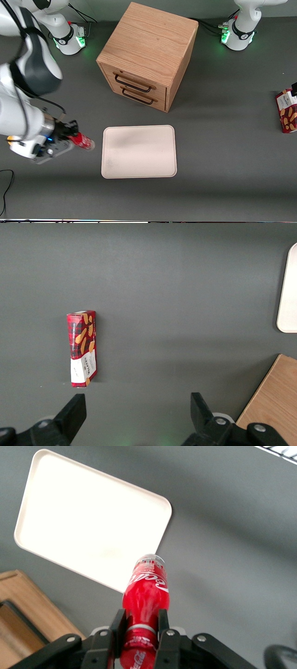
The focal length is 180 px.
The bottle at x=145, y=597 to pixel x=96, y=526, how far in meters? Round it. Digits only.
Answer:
0.36
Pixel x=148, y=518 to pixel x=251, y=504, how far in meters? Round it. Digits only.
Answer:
0.25
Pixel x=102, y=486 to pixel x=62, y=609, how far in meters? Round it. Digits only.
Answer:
0.36
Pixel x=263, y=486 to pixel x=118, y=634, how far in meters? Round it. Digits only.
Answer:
0.47
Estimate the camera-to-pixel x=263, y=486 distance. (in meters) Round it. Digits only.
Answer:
0.42
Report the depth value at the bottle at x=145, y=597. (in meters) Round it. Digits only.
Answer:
0.15
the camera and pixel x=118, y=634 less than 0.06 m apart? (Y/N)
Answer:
N
